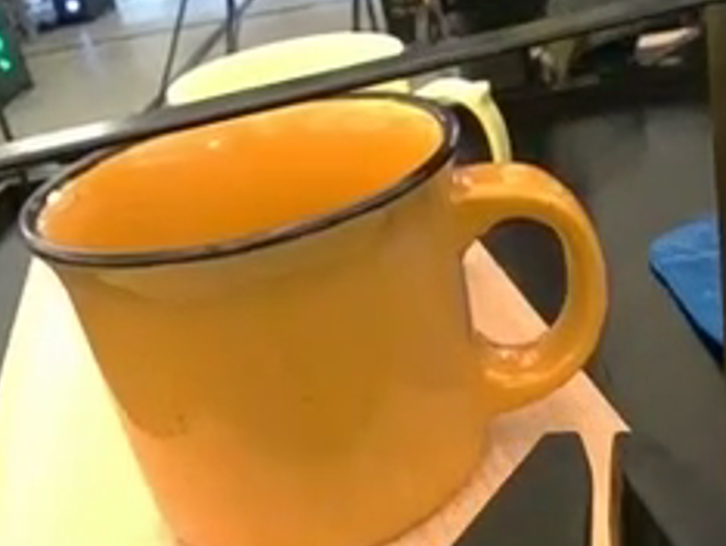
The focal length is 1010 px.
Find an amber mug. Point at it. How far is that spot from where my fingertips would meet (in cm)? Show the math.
Where the fingertips would meet: pixel (600, 487), depth ≈ 11.0 cm
Amber mug: pixel (296, 317), depth ≈ 22.0 cm
Forward = object depth − fingertip depth = 22.0 − 11.0 = 11.0 cm
Right of the fingertips ≈ -5.6 cm
Down from the fingertips ≈ -1.8 cm
Total distance = √(forward² + right² + down²) = √(11.0² + (-5.6)² + (-1.8)²) = 12.5 cm
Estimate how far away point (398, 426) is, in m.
0.25
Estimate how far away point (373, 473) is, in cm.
24.7
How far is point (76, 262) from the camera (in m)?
0.21
